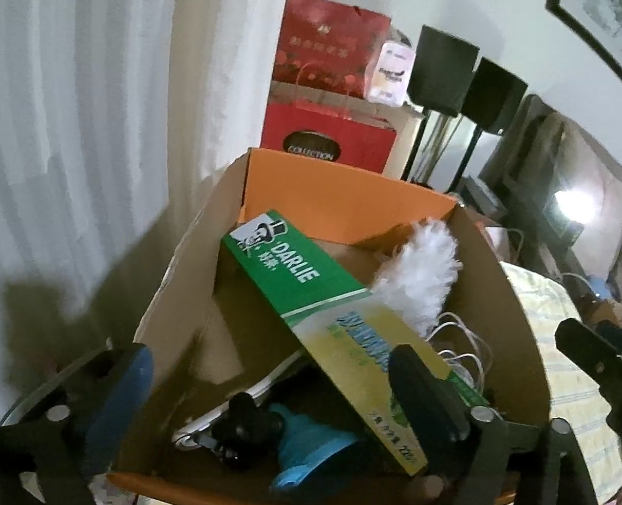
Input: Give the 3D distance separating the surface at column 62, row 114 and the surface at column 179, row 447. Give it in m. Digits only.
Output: 0.278
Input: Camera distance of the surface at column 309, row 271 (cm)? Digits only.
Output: 21.8
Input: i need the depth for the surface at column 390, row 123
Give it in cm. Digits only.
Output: 62.9
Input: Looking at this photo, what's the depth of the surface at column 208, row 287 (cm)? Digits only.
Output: 24.4
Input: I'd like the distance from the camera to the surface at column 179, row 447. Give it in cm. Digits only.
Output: 15.5
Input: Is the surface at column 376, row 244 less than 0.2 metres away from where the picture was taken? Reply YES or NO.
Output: NO
